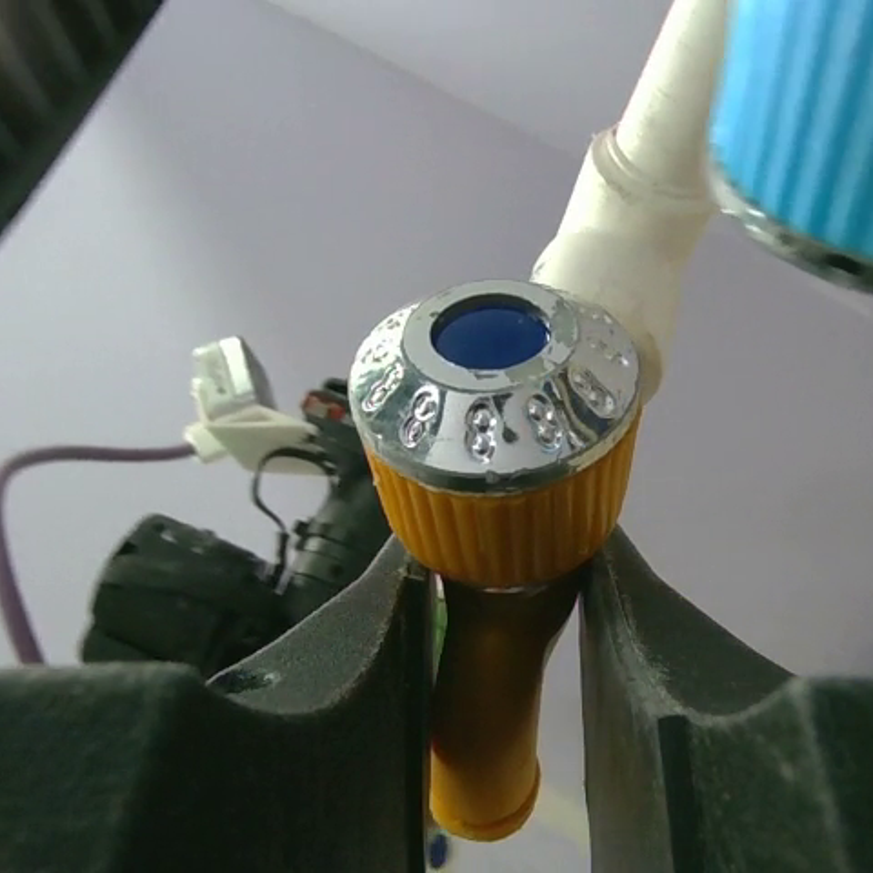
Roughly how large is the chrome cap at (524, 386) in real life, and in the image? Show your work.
True span ≈ 3.5 cm
Endpoints: (350, 386), (637, 386)
Apparent span = 637 - 350 = 287 px
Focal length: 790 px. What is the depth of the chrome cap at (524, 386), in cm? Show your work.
Depth = focal length × true span / apparent span = 790 × 3.5 / 287 = 9.6 cm
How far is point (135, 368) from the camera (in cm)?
69.2
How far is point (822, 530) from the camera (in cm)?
72.1
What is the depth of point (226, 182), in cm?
74.7
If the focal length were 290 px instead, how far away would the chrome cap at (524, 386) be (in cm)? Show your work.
Depth = focal length × true span / apparent span = 290 × 3.5 / 287 = 3.5 cm
